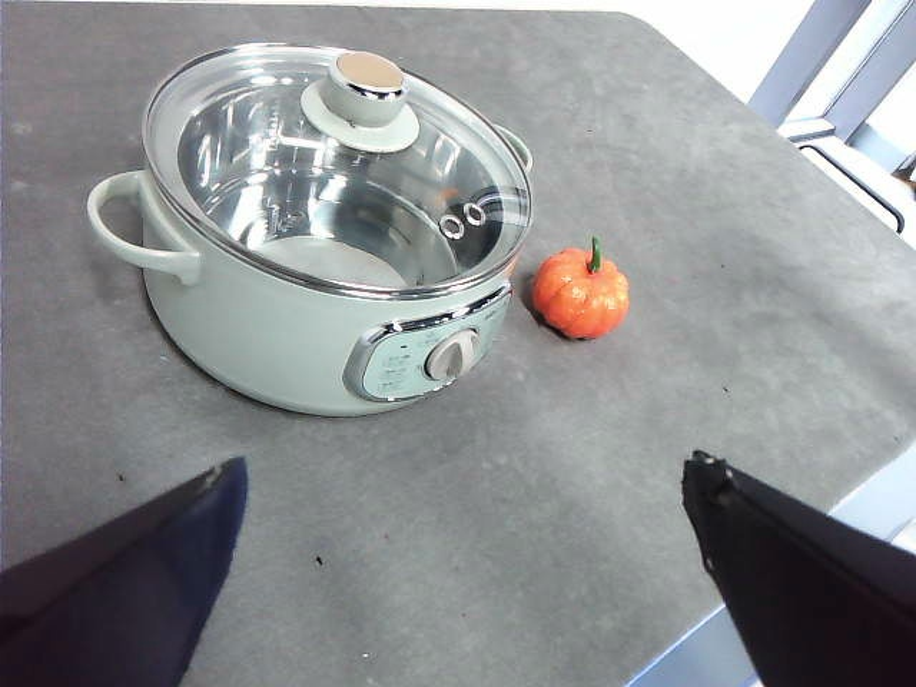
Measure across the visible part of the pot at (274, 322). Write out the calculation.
Real size ≈ 23.7 cm
Opposite edges: (142, 122), (493, 333)
Size in the image = √((493 - 142)² + (333 - 122)²) = 410 px
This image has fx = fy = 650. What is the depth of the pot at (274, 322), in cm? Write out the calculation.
Distance = focal length × real size / size in the image = 650 × 23.7 / 410 = 37.6 cm
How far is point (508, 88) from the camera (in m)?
0.833
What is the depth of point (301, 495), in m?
0.407
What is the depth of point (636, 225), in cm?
71.7
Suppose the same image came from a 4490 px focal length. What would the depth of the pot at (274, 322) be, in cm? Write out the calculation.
Distance = focal length × real size / size in the image = 4490 × 23.7 / 410 = 259.5 cm
